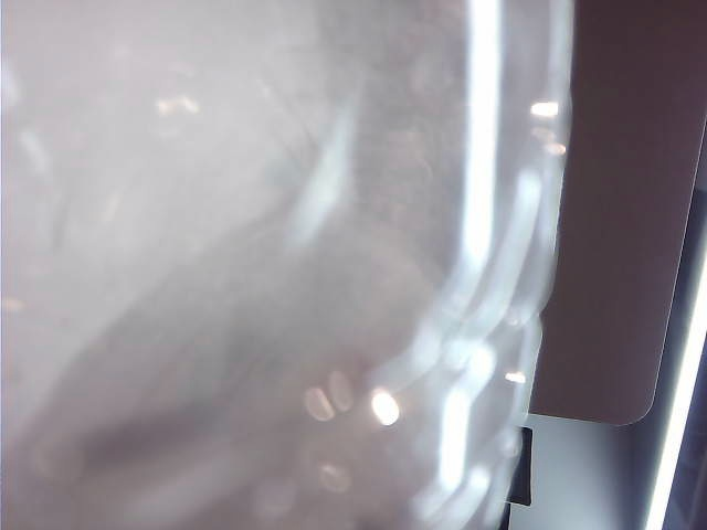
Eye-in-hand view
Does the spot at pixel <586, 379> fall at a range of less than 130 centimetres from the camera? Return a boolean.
true
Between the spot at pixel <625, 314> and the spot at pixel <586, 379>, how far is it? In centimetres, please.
8.1
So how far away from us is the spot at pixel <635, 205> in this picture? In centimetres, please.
45.2
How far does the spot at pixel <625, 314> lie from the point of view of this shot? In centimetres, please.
48.8
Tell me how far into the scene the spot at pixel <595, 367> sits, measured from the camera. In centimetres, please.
51.3
